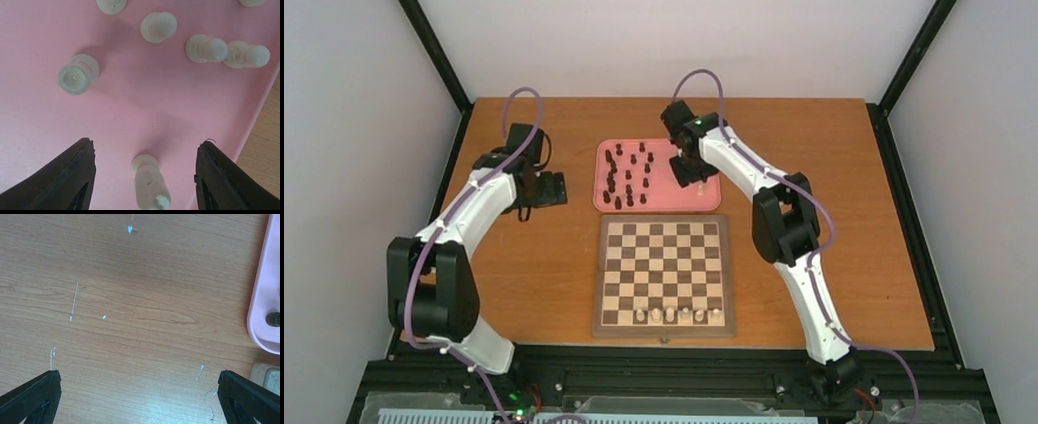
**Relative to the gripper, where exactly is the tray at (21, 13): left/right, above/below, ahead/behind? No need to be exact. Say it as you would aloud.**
left six centimetres, then up five centimetres, then forward four centimetres

